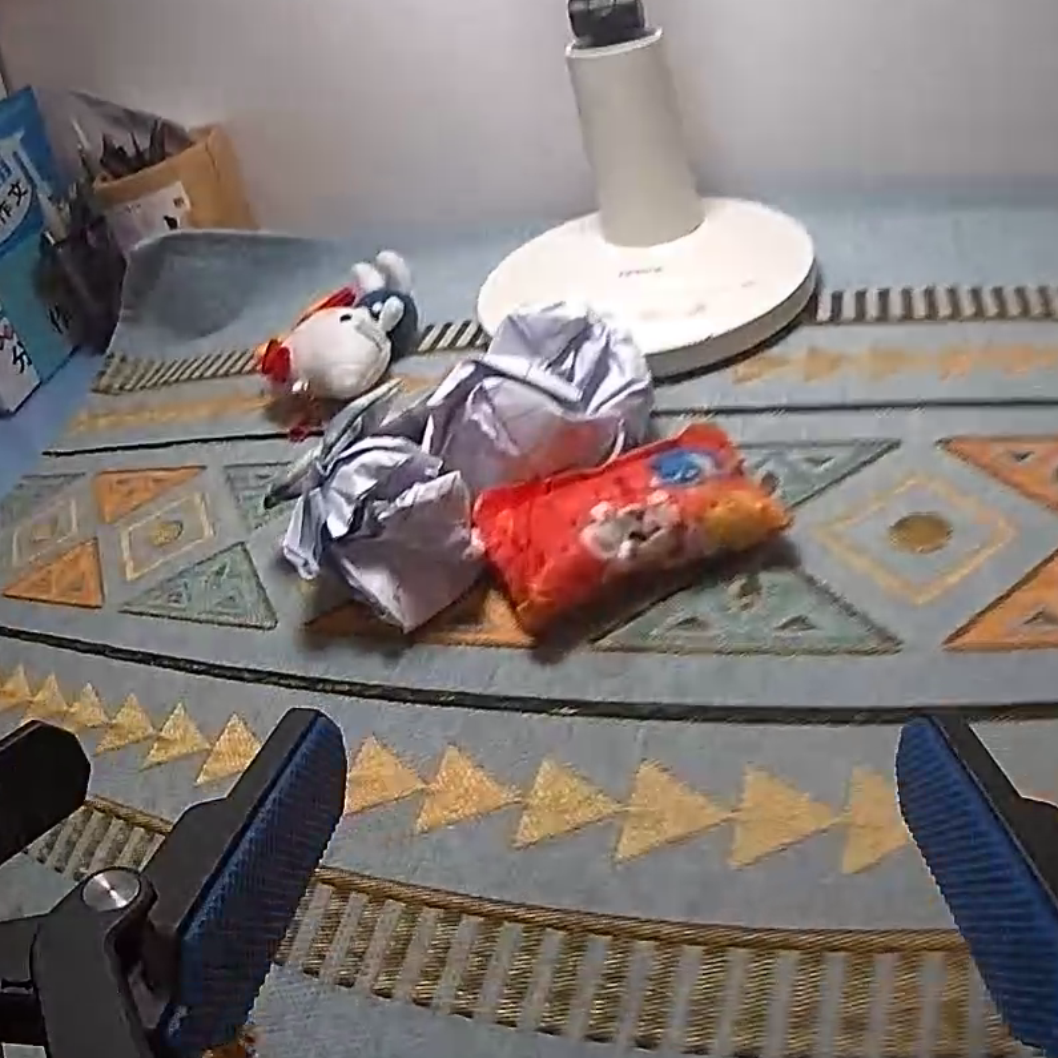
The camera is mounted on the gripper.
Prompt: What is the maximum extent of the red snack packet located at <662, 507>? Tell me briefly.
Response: 82 mm end to end.

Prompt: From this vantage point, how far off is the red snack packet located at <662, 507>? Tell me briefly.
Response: Estimated at 233 mm.

